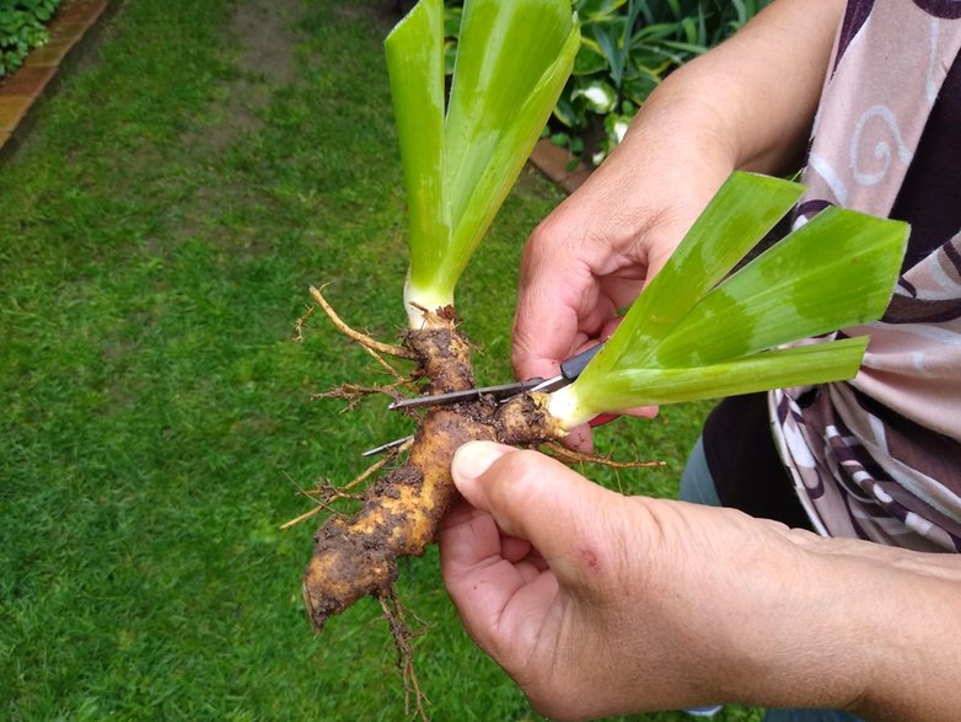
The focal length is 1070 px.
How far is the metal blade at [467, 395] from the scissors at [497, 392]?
0.6 inches.
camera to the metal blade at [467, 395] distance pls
15.7 inches.
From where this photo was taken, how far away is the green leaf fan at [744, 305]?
13.7 inches.
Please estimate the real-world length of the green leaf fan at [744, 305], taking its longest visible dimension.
5.1 inches.
